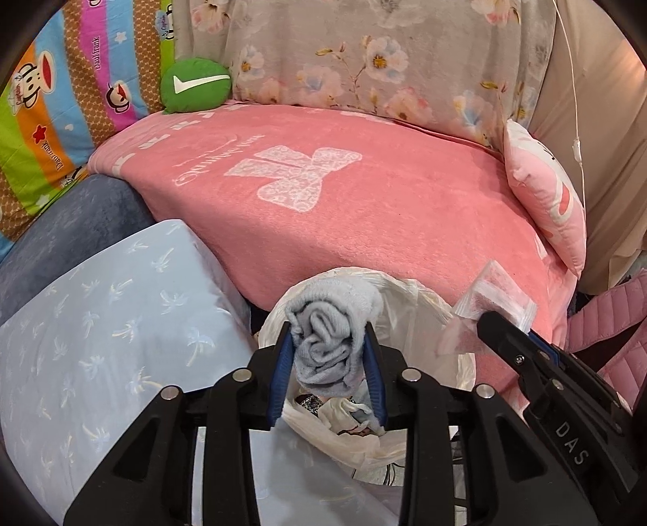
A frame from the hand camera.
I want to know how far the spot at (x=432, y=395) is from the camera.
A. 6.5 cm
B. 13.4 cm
A.
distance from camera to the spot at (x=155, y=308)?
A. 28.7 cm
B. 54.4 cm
A.
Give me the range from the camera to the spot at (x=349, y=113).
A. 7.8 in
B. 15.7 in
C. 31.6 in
C.
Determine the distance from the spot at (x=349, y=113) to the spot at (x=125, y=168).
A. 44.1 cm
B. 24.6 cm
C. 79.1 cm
C.
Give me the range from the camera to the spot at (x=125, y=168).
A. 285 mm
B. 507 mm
B.
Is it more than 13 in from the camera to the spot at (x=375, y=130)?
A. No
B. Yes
B.
